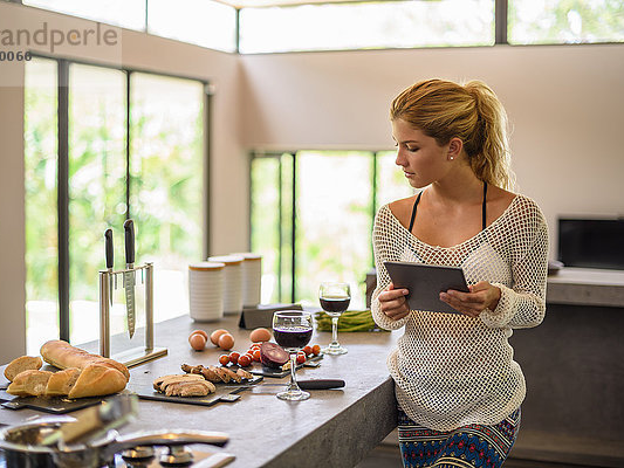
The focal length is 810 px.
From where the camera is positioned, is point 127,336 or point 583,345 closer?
point 127,336

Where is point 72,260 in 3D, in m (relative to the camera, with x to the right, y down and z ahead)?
(-1.74, 0.19, 5.84)

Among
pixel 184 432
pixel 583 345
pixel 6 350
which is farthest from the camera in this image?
pixel 6 350

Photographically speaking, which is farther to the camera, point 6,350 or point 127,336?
point 6,350

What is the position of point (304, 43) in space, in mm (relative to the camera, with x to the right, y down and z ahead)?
(-69, -1870, 7945)

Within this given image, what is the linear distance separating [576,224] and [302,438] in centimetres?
584

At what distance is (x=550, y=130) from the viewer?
7.16 meters

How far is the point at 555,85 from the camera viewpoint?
7.12m

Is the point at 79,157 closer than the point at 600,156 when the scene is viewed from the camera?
Yes

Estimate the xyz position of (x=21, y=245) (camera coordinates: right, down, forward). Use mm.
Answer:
(-1942, 74, 5369)

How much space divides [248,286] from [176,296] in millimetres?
3997

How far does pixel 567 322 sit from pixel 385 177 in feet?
13.0

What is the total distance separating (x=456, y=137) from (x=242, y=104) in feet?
20.4

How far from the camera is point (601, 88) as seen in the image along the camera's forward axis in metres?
6.99

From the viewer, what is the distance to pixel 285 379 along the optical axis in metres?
2.22

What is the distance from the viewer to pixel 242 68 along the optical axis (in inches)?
320

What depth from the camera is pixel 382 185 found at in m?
7.79

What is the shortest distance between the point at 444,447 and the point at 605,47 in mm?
5685

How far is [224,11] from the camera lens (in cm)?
791

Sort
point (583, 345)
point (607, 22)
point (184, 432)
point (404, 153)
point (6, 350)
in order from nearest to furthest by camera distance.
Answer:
point (184, 432)
point (404, 153)
point (583, 345)
point (6, 350)
point (607, 22)

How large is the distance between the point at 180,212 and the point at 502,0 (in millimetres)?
3477

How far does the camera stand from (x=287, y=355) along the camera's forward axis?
7.57ft

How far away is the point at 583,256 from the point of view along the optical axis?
7.09 metres
